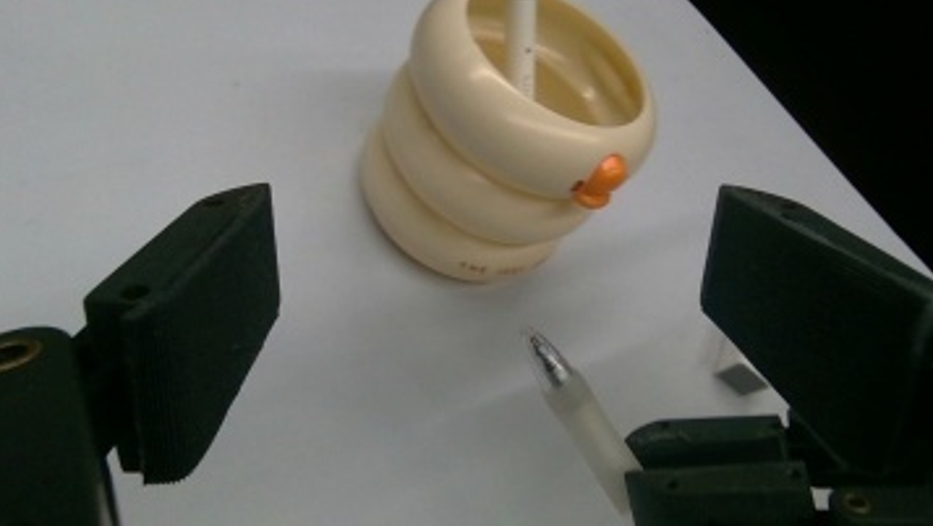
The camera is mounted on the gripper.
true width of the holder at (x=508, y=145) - 9 cm
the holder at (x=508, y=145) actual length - 13 cm
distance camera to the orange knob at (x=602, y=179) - 20 cm
